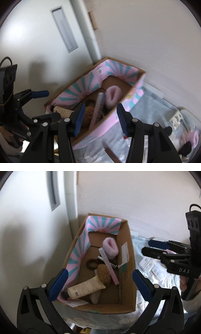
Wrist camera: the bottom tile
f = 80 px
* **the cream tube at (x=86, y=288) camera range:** 181 mm.
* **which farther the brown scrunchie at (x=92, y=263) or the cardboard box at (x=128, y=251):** The brown scrunchie.
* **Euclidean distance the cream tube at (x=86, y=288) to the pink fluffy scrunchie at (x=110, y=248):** 156 mm.
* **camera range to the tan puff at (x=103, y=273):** 220 mm.
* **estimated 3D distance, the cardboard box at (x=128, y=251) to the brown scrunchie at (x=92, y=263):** 138 mm.
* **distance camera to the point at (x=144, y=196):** 209 mm.
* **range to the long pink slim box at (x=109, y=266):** 244 mm.
